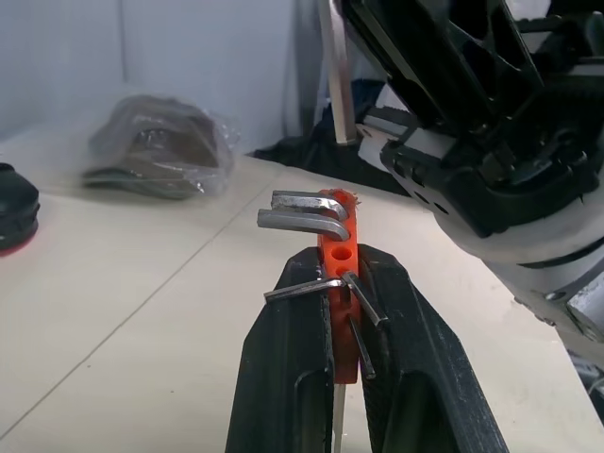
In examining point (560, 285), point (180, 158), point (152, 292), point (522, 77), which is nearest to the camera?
point (522, 77)

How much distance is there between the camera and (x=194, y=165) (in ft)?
1.579

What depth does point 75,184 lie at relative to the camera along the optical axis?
48.8 cm

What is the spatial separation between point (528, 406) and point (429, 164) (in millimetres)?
290

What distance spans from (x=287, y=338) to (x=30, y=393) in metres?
0.260

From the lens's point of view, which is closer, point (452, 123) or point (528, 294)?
point (452, 123)

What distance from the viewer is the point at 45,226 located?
0.398m

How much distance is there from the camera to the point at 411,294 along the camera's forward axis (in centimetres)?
7.3

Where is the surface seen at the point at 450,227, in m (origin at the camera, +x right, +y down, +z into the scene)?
(0.051, 0.000, 0.128)

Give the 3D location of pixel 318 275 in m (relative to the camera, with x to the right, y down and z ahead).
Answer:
(0.003, 0.010, 0.076)

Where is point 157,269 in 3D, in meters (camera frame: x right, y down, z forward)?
(-0.143, 0.041, 0.368)

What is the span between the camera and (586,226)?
108 mm

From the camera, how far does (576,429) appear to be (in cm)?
28.4

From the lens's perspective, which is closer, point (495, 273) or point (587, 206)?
point (587, 206)

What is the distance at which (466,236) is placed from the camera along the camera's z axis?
12.5 centimetres

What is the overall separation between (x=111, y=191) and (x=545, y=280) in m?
0.497

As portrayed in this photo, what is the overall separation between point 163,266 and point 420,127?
0.321 meters

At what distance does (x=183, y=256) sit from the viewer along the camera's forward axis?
15.53 inches

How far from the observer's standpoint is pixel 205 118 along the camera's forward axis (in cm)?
59.4

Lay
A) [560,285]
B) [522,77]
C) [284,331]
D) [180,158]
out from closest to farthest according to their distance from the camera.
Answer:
[284,331] → [522,77] → [560,285] → [180,158]

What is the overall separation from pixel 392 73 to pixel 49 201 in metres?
0.475
